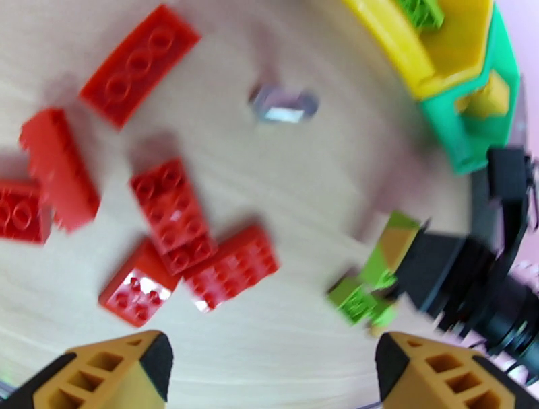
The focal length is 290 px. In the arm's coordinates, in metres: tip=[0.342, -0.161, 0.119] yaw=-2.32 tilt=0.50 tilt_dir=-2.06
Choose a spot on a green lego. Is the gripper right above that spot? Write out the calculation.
Green lego: at (349, 297)
Going straight down, the gripper lands at: (204, 245)
Offset right in the picture ≈ 0.126 m
Offset up in the picture ≈ -0.086 m
Picture right, in the arm's axes = (cos(yaw), sin(yaw)) = (cos(-2.32), sin(-2.32)) = (-0.681, -0.732)
Picture up, in the arm's axes = (-sin(yaw), cos(yaw)) = (0.732, -0.681)
Move = offset right · picture right + offset up · picture up = 0.126 · (-0.681, -0.732) + (-0.086) · (0.732, -0.681) = (-0.149, -0.034) m
Target = tip + move = (0.342, -0.161) + (-0.149, -0.034) = (0.193, -0.195) m
Length of the move = √((-0.149)² + (-0.034)²) = 0.153 m
Lined up (within 0.02 m)? 0.153 ≥ 0.02, so no
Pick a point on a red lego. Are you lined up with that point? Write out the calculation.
Red lego: at (148, 53)
Going straight down, the gripper lands at: (204, 245)
Offset right in the picture ≈ -0.026 m
Offset up in the picture ≈ 0.110 m
Picture right, in the arm's axes = (cos(yaw), sin(yaw)) = (cos(-2.32), sin(-2.32)) = (-0.681, -0.732)
Picture up, in the arm's axes = (-sin(yaw), cos(yaw)) = (0.732, -0.681)
Move = offset right · picture right + offset up · picture up = -0.026 · (-0.681, -0.732) + 0.110 · (0.732, -0.681) = (0.098, -0.056) m
Target = tip + move = (0.342, -0.161) + (0.098, -0.056) = (0.440, -0.217) m
Length of the move = √(0.098² + (-0.056)²) = 0.113 m
Lined up (within 0.02 m)? 0.113 ≥ 0.02, so no
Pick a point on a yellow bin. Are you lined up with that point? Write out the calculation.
Yellow bin: at (442, 58)
Going straight down, the gripper lands at: (204, 245)
Offset right in the picture ≈ 0.195 m
Offset up in the picture ≈ 0.137 m
Picture right, in the arm's axes = (cos(yaw), sin(yaw)) = (cos(-2.32), sin(-2.32)) = (-0.681, -0.732)
Picture up, in the arm's axes = (-sin(yaw), cos(yaw)) = (0.732, -0.681)
Move = offset right · picture right + offset up · picture up = 0.195 · (-0.681, -0.732) + 0.137 · (0.732, -0.681) = (-0.033, -0.236) m
Target = tip + move = (0.342, -0.161) + (-0.033, -0.236) = (0.309, -0.397) m
Length of the move = √((-0.033)² + (-0.236)²) = 0.238 m
Lined up (within 0.02 m)? 0.238 ≥ 0.02, so no
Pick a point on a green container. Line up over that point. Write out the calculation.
Green container: at (455, 128)
Going straight down, the gripper lands at: (204, 245)
Offset right in the picture ≈ 0.225 m
Offset up in the picture ≈ 0.074 m
Picture right, in the arm's axes = (cos(yaw), sin(yaw)) = (cos(-2.32), sin(-2.32)) = (-0.681, -0.732)
Picture up, in the arm's axes = (-sin(yaw), cos(yaw)) = (0.732, -0.681)
Move = offset right · picture right + offset up · picture up = 0.225 · (-0.681, -0.732) + 0.074 · (0.732, -0.681) = (-0.099, -0.215) m
Target = tip + move = (0.342, -0.161) + (-0.099, -0.215) = (0.243, -0.376) m
Length of the move = √((-0.099)² + (-0.215)²) = 0.237 m
Lined up already (within 0.02 m)? 0.237 ≥ 0.02, so no
